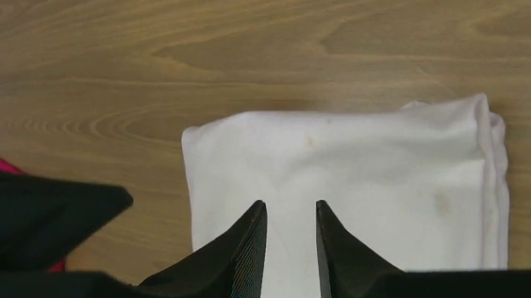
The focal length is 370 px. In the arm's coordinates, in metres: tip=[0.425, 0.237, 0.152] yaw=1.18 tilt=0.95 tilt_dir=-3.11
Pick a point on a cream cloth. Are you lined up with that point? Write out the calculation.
Cream cloth: pixel (411, 176)
Where the gripper would land if lowered straight down: (376, 183)
Error right in the picture ≈ 0.023 m
Error up in the picture ≈ 0.005 m
Picture right, in the arm's axes = (cos(yaw), sin(yaw)) = (cos(1.18), sin(1.18)) = (0.381, 0.925)
Picture up, in the arm's axes = (-sin(yaw), cos(yaw)) = (-0.925, 0.381)
Move = error right × picture right + error up × picture up = 0.023 × (0.381, 0.925) + 0.005 × (-0.925, 0.381) = (0.004, 0.023) m
Target = tip + move = (0.425, 0.237) + (0.004, 0.023) = (0.429, 0.260) m
Length of the move = √(0.004² + 0.023²) = 0.023 m
Lined up (within 0.02 m)? 0.023 ≥ 0.02, so no
